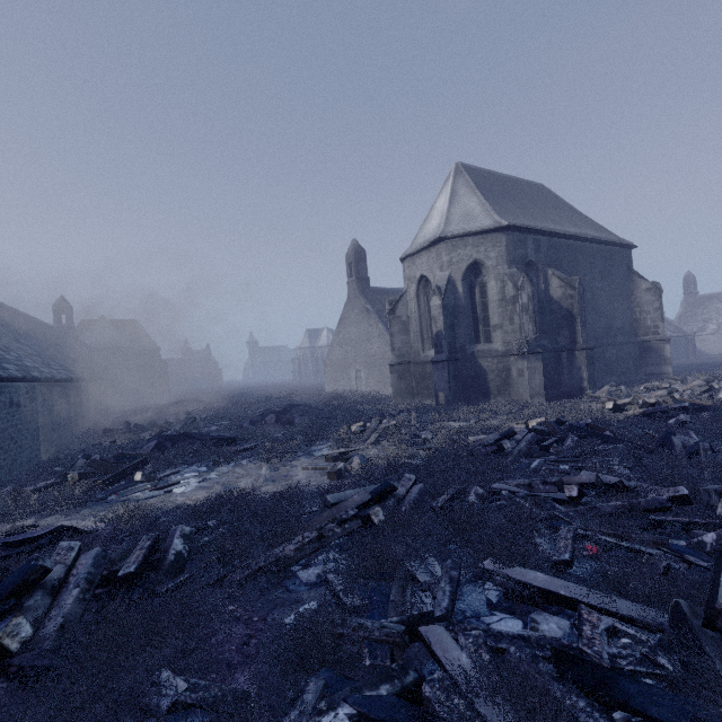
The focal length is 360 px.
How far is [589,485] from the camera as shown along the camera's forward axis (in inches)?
201

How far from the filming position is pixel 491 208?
16.1m

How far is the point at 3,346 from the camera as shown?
13.0 metres

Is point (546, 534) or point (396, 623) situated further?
point (546, 534)

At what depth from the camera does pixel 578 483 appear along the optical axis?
5.19m

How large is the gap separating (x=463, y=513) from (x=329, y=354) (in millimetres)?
30768

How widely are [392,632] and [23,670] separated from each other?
2681 millimetres

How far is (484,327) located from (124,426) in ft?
51.5

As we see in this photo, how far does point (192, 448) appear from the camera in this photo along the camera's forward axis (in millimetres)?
10602

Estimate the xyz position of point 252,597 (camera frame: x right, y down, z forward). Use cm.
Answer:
(-114, 247, 377)

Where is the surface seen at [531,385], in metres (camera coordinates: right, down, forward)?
(6.59, 0.93, 13.91)

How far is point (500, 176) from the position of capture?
19.5 metres

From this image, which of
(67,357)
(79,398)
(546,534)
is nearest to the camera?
(546,534)

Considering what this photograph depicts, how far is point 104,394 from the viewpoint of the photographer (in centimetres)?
2473

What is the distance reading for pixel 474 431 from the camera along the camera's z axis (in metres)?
9.59

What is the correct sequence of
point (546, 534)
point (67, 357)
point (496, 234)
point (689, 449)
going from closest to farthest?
1. point (546, 534)
2. point (689, 449)
3. point (496, 234)
4. point (67, 357)

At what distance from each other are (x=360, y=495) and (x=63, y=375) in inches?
653

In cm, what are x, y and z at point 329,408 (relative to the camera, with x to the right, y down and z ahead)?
(-144, 222, 1670)

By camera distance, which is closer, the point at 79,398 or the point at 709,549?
the point at 709,549

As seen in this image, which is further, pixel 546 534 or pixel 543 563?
pixel 546 534

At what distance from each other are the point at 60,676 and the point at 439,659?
2.70m

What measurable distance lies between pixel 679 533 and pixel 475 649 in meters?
2.96

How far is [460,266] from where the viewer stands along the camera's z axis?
15570 mm
